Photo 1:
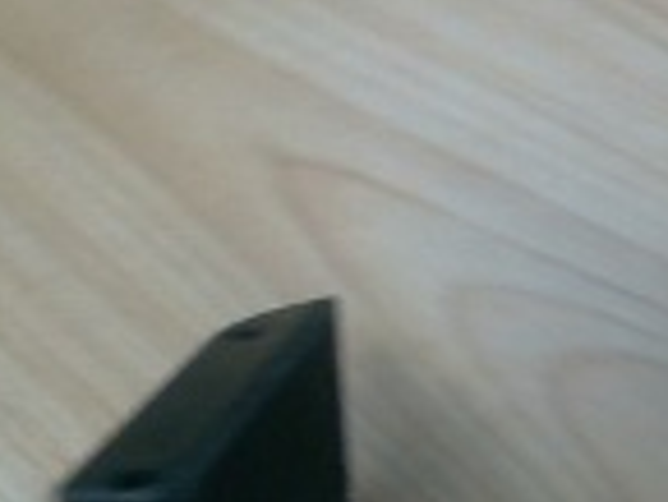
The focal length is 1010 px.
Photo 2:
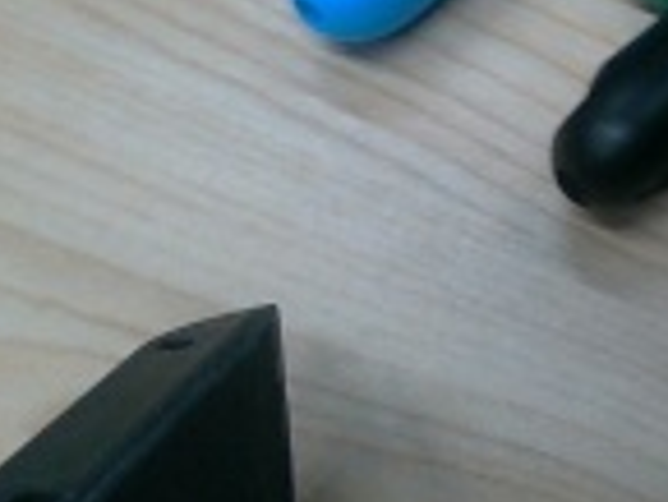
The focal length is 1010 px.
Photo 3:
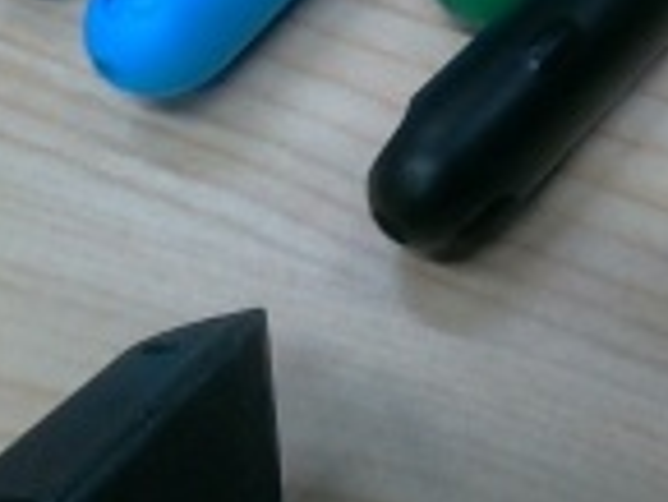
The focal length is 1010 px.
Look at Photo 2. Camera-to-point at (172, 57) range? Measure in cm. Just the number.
14.2

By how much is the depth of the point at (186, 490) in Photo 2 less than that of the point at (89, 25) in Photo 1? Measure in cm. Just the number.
8.2

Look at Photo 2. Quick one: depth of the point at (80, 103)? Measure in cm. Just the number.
14.1

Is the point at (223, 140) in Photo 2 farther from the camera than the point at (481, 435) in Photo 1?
yes

